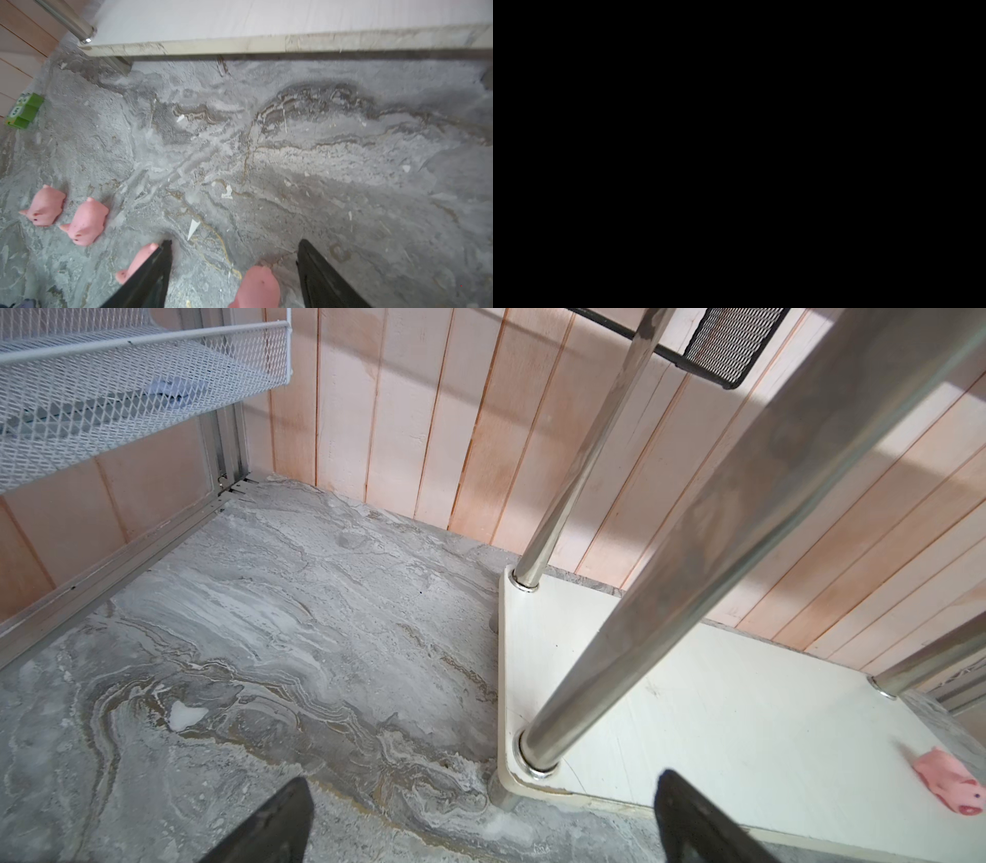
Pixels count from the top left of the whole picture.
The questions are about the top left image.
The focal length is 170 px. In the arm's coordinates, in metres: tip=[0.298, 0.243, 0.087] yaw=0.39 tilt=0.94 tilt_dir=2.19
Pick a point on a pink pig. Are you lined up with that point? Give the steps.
Pink pig: pixel (256, 288)
Spot straight below the gripper: (261, 245)
Error right in the image ≈ -0.001 m
Error up in the image ≈ -0.026 m
Image right, in the arm's axes = (cos(yaw), sin(yaw)) = (cos(0.39), sin(0.39)) = (0.925, 0.380)
Image up, in the arm's axes = (-sin(yaw), cos(yaw)) = (-0.380, 0.925)
Move = error right × image right + error up × image up = -0.001 × (0.925, 0.380) + (-0.026) × (-0.380, 0.925) = (0.009, -0.024) m
New position = tip + move = (0.298, 0.243) + (0.009, -0.024) = (0.307, 0.219) m
Distance to move = √(0.009² + (-0.024)²) = 0.026 m
Lined up (within 0.02 m)? 0.026 ≥ 0.02, so no
